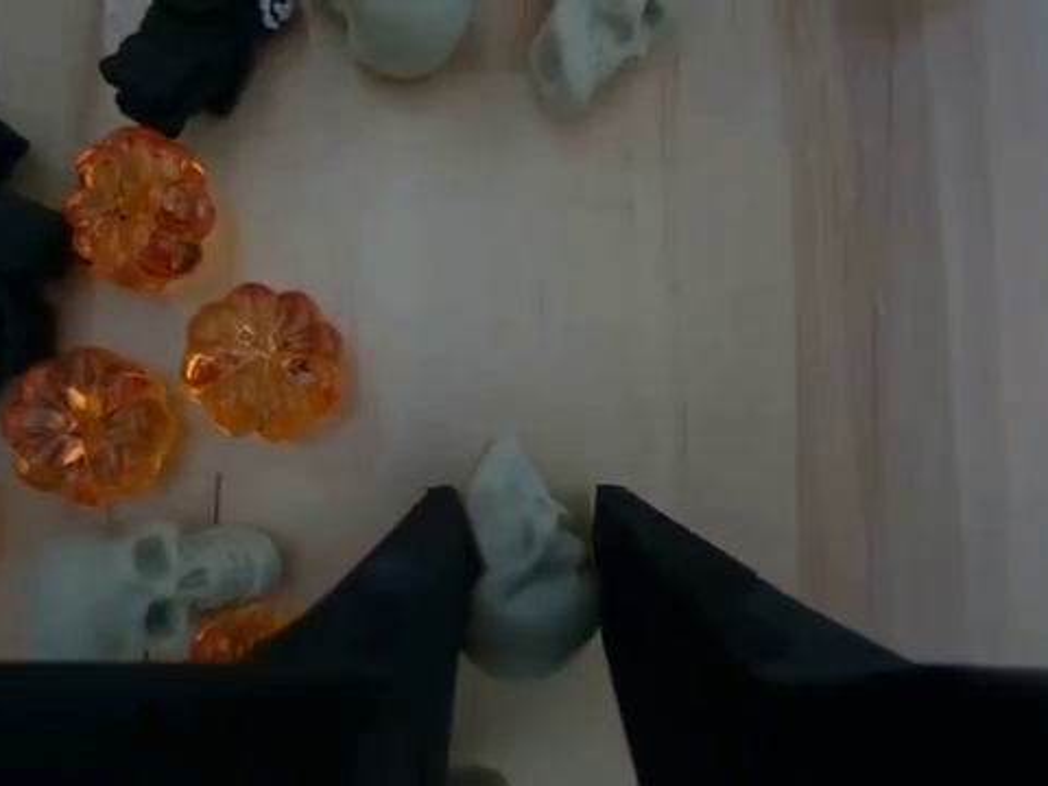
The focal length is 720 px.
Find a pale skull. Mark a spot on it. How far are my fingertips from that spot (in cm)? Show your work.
Where the fingertips would meet: at (514, 518), depth ≈ 10.9 cm
Pale skull: at (516, 549), depth ≈ 9.7 cm
Ahead = object depth − fingertip depth = 9.7 − 10.9 = -1.2 cm
Right of the fingertips ≈ -0.1 cm
Down from the fingertips ≈ 0.2 cm
Straight-line distance = √(ahead² + right² + down²) = √((-1.2)² + (-0.1)² + 0.2²) = 1.2 cm
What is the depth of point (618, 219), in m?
0.117
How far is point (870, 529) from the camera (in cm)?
11.5
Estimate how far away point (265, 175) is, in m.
0.115
